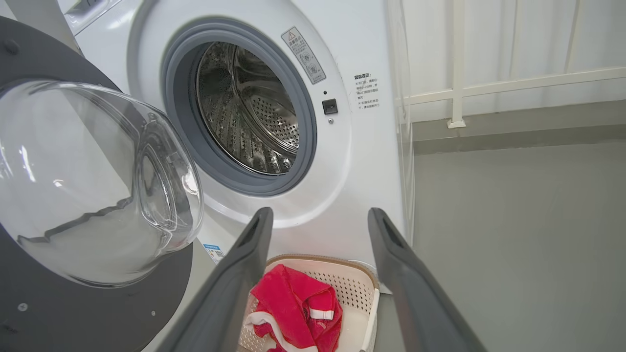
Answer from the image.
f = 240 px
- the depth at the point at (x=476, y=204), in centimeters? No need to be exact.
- 75 centimeters
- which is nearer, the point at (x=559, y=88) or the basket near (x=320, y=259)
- the basket near (x=320, y=259)
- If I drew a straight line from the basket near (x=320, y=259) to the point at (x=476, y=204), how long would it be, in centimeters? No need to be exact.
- 56 centimeters
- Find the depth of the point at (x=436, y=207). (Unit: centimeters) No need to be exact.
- 78 centimeters
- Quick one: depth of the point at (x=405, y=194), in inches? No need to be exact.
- 16 inches
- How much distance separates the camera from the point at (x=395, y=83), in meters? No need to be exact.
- 0.33 meters
